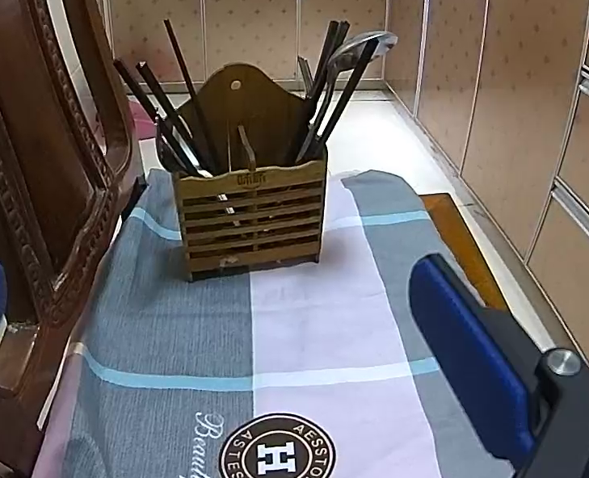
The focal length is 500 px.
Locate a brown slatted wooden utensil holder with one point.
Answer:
(251, 217)

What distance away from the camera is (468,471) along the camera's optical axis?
1.086ft

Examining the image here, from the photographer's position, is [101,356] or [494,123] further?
[494,123]

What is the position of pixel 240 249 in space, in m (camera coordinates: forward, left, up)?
(0.501, 0.054, -0.011)

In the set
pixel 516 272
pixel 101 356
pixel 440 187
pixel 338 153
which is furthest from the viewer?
pixel 338 153

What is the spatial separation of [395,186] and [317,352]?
27.2 cm

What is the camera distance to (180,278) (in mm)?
513

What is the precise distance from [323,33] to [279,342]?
5.645 ft

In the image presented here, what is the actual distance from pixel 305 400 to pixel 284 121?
26.8 cm

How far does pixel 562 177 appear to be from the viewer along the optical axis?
926 mm

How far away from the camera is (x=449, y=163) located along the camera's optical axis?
149.6 cm

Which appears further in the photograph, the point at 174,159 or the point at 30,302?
the point at 174,159

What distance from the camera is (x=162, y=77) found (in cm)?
194.7

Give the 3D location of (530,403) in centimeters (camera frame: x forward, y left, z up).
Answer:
(7.5, -4.0, -3.0)

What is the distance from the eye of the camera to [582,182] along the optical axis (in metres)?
0.86

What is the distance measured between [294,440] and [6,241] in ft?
0.83

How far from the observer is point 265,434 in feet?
1.21

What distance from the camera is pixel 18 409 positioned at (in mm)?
271
